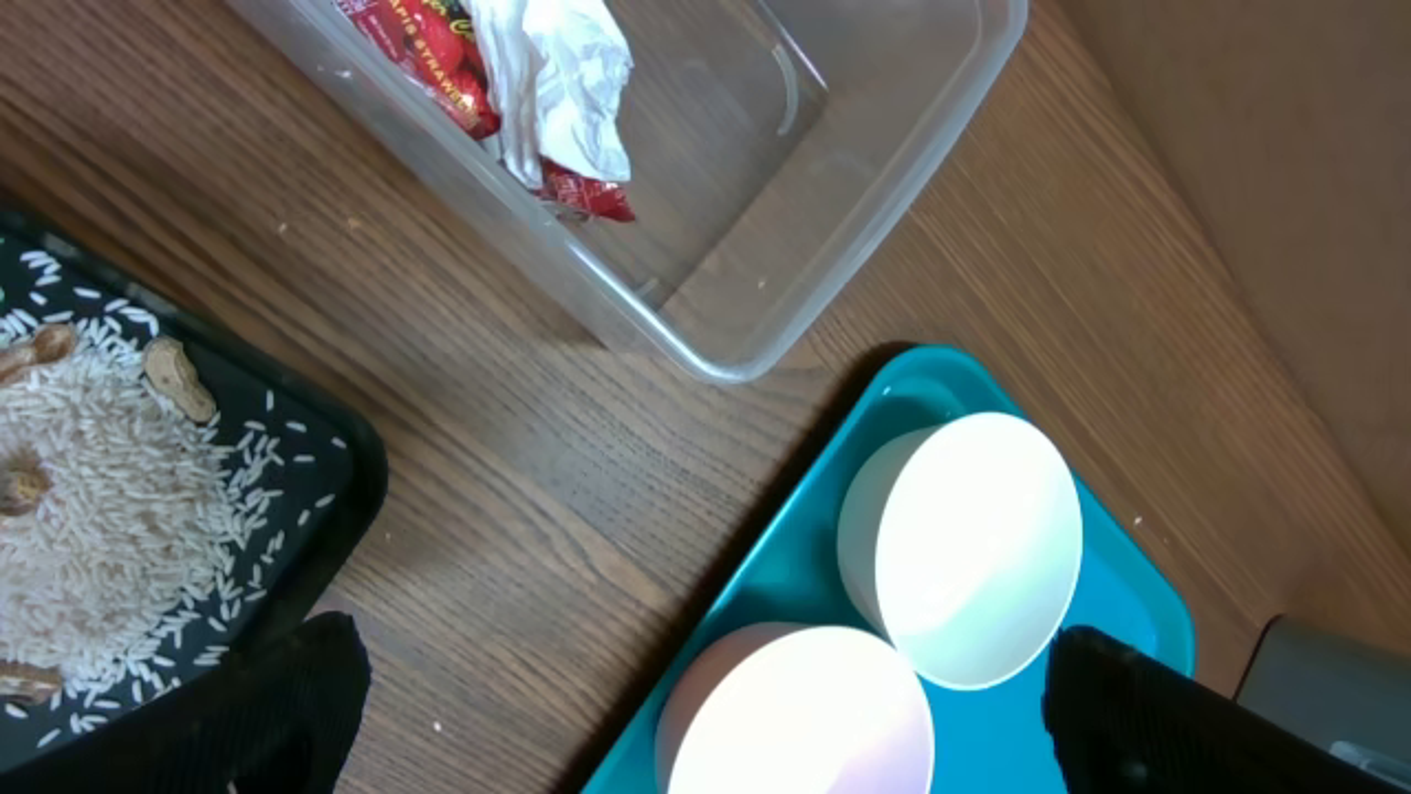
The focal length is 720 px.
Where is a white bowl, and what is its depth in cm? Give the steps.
Position in the image: (796, 715)
Edge pixels: (664, 709), (927, 709)
Span in pixels = 927 - 664 = 263 px
Real span ≈ 11.2 cm
Distance = focal length · real span / span in pixels = 720 · 11.2 / 263 = 30.7 cm
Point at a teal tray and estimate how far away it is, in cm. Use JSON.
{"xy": [933, 387], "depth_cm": 35.0}
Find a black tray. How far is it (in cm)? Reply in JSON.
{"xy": [345, 473], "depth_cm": 24.1}
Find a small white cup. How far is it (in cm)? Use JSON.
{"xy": [962, 517], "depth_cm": 34.4}
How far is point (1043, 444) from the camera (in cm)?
31.2
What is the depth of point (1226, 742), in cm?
6.5
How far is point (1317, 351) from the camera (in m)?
0.470
